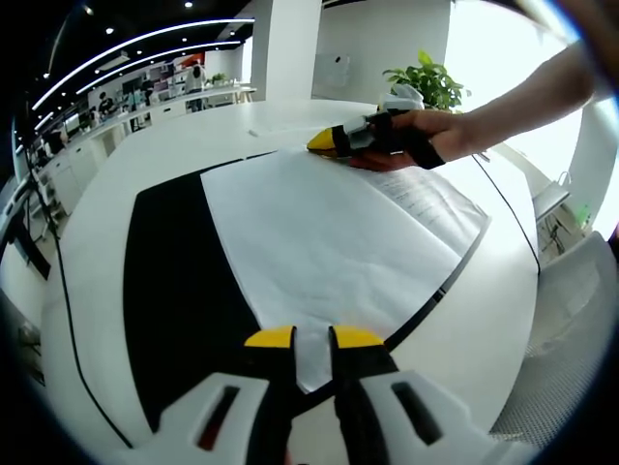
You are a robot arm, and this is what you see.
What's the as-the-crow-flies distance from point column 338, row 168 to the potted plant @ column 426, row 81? The distance is about 73.5 centimetres.
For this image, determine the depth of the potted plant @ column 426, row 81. About 56.3 centimetres.
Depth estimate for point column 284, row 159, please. 29.4 centimetres.
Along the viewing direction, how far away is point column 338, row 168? Point column 338, row 168 sits about 27.7 centimetres away.
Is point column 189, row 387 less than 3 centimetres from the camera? nope
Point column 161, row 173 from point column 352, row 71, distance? That's roughly 322.0 centimetres.
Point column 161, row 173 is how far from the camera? I'd say 26.7 centimetres.
